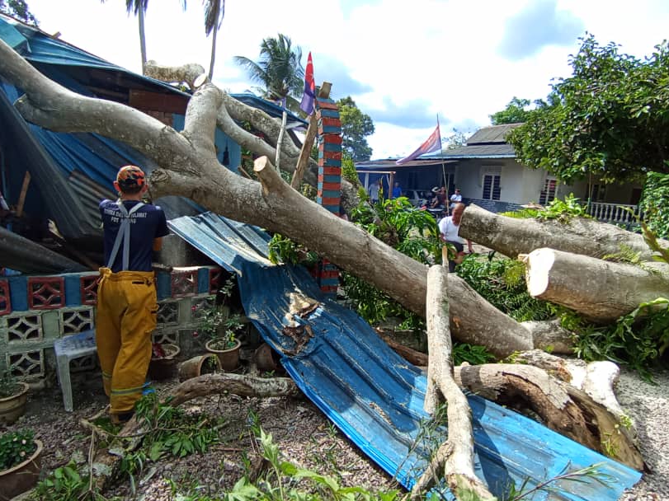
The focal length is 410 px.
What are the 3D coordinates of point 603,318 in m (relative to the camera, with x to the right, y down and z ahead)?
(2.68, 0.68, 4.08)

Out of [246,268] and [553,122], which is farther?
[553,122]

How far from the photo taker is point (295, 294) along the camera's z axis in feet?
13.2

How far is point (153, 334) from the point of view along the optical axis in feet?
12.5

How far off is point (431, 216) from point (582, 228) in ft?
5.60

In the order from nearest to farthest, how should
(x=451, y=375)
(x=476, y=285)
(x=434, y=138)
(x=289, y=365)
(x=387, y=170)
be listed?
(x=451, y=375) → (x=289, y=365) → (x=476, y=285) → (x=434, y=138) → (x=387, y=170)

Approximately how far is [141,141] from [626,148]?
320 inches

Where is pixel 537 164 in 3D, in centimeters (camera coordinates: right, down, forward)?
(450, -191, 910)

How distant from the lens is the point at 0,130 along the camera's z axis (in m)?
3.55

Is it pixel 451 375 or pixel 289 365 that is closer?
pixel 451 375

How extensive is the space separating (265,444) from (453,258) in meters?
4.45

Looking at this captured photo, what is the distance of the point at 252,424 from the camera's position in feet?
9.57

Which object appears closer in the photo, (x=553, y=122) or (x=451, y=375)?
(x=451, y=375)

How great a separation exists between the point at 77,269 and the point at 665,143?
9.46 meters

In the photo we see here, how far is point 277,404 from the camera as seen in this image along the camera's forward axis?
10.9 feet

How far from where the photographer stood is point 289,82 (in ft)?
68.1

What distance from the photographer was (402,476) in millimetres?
2436

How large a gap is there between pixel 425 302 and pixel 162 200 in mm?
3785

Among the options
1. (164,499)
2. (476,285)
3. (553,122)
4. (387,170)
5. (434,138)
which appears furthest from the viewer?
(387,170)

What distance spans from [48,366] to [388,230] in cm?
347

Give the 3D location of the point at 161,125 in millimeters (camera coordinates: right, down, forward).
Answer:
(-1588, -1147, 3817)

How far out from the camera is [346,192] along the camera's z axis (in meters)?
5.49

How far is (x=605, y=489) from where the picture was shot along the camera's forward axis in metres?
2.16
